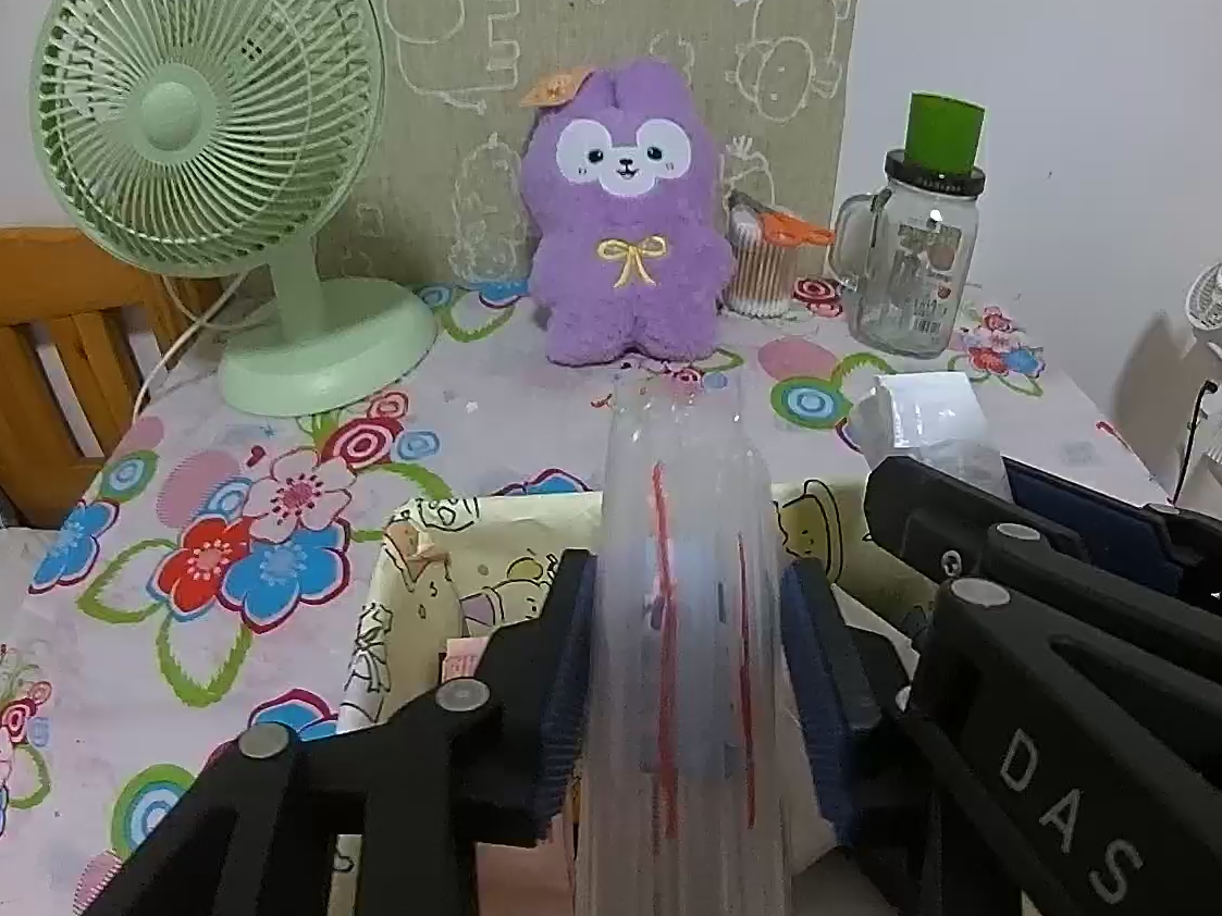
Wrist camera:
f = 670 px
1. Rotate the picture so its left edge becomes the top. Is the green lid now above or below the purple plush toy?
Below
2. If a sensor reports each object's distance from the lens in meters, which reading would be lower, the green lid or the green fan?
The green fan
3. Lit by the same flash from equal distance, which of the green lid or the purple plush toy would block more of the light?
The purple plush toy
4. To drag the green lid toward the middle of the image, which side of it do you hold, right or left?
Left
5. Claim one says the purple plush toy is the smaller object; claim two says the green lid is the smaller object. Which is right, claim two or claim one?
Claim two
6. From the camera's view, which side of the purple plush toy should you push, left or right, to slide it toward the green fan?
Right
